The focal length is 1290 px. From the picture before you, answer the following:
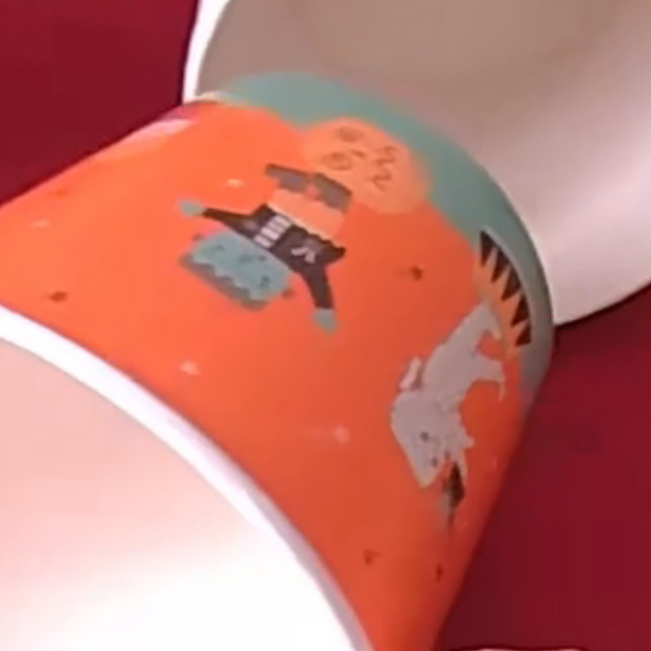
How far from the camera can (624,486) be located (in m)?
0.40

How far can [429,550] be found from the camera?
0.27 meters

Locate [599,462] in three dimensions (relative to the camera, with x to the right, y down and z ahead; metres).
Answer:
(0.086, 0.043, 0.408)

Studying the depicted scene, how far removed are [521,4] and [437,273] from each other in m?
0.22

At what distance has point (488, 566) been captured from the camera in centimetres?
37.8

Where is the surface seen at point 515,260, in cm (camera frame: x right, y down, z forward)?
(4.8, -1.6, 32.5)

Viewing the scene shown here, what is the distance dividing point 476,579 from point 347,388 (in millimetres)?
136

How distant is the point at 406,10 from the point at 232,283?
0.26 m

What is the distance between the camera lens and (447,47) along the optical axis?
495 mm

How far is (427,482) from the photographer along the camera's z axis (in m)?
0.27

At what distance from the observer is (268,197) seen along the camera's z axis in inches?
11.16

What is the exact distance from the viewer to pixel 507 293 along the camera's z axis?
12.46 inches

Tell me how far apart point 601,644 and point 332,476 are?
160 millimetres

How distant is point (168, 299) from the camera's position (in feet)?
0.82

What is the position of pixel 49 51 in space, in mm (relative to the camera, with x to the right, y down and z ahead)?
(-126, -125, 595)

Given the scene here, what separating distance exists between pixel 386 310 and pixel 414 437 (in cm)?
2.8

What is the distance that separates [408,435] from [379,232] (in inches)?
1.90

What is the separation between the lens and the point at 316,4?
491 millimetres
